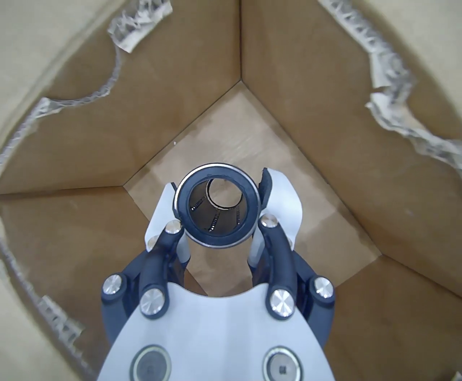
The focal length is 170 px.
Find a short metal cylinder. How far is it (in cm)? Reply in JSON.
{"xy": [212, 229], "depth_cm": 10.6}
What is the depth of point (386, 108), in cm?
7.5
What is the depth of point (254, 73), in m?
0.179
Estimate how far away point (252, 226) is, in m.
0.096
